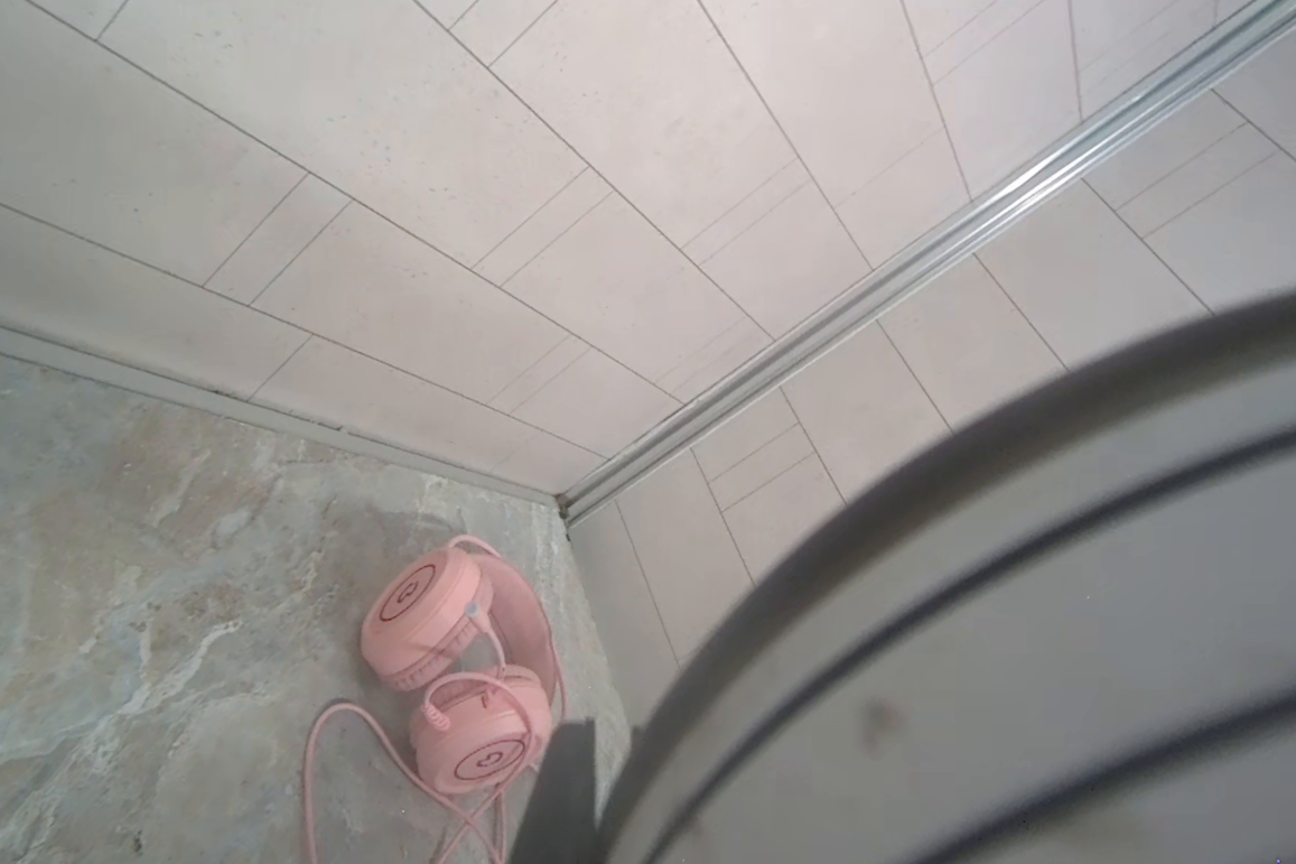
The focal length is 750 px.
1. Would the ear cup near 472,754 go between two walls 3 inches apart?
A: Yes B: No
B
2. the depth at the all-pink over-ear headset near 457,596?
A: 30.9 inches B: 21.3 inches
B
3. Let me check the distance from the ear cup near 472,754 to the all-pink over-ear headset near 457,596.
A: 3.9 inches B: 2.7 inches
A
